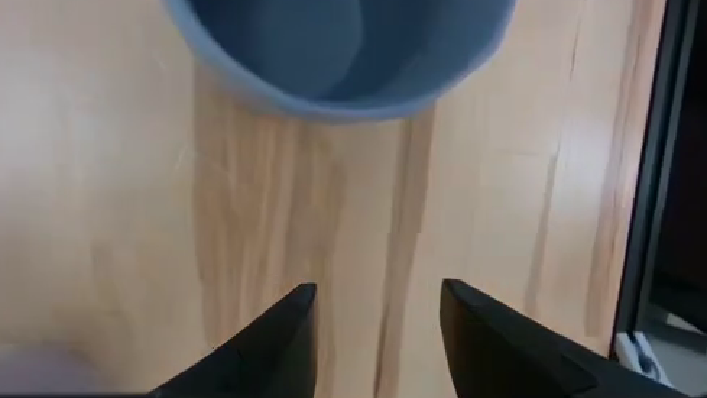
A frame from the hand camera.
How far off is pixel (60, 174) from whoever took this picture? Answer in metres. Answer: 0.173 m
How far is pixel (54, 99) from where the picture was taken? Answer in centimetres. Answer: 17.1 cm
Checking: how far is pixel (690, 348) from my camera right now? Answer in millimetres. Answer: 289 mm
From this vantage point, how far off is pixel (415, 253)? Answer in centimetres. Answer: 22.5 cm
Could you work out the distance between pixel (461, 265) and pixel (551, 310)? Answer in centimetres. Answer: 6.4 cm
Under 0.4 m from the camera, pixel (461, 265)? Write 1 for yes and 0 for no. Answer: 1
